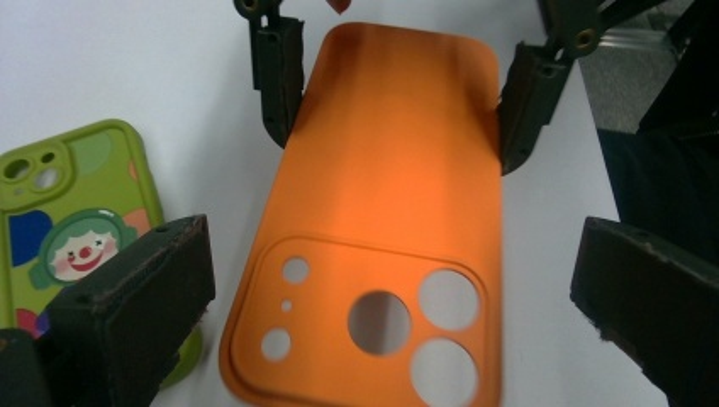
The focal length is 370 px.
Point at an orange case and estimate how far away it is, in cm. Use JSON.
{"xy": [382, 209], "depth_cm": 11.8}
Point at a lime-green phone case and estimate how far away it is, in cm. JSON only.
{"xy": [78, 194], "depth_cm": 19.1}
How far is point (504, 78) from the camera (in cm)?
25.5
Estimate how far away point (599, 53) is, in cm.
108.7
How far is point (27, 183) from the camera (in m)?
0.190
